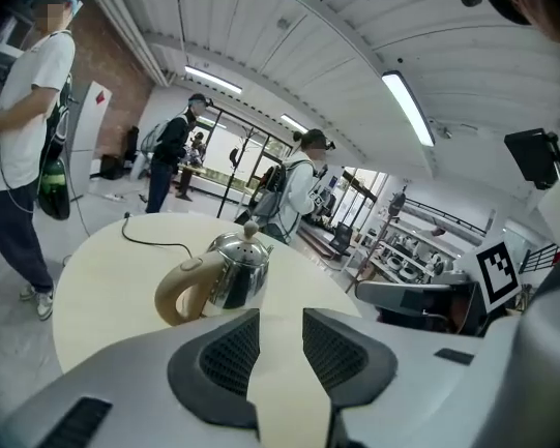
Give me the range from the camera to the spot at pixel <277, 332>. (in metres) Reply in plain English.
Seen from the camera, the spot at pixel <277, 332> lies at a depth of 0.337 metres.
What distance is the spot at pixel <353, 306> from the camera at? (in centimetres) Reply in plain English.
From the lens, the spot at pixel <353, 306> is about 59.7 centimetres away.
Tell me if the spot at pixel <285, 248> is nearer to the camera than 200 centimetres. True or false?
true
